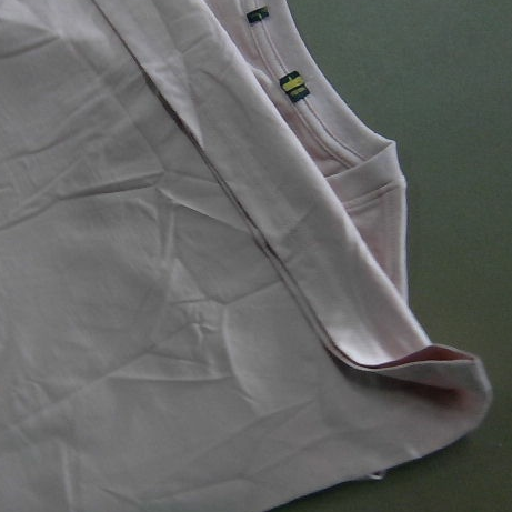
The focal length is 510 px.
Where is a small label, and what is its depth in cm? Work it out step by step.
Location: (292, 82)
Endpoints: (287, 74), (301, 98)
Apparent span = √((301 − 287)² + (98 − 74)²) = 28 px
True span ≈ 1.6 cm
Depth = focal length × true span / apparent span = 510 × 1.6 / 28 = 29.1 cm
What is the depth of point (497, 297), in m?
0.264
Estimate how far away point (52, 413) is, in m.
0.322
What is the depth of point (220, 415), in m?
0.296
